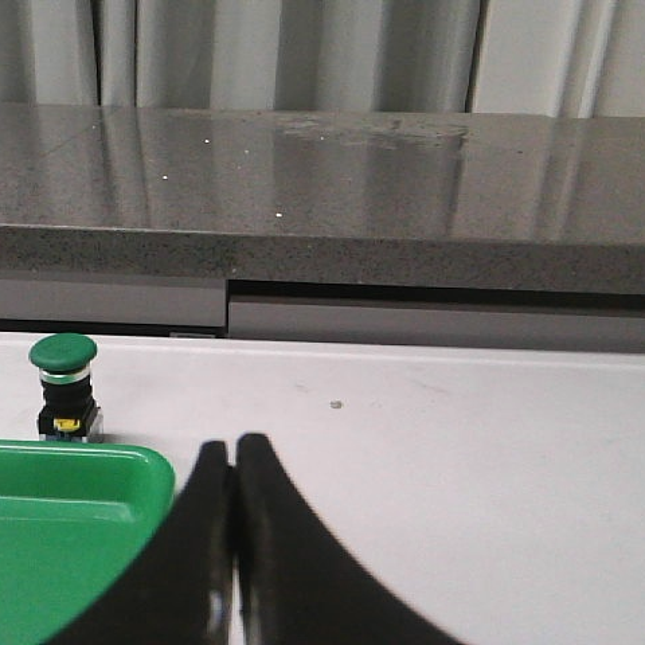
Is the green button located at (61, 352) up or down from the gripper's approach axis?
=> down
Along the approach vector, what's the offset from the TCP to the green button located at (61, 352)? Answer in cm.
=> ~24.9 centimetres
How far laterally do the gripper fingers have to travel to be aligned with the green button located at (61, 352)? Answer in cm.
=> left 10.1 centimetres
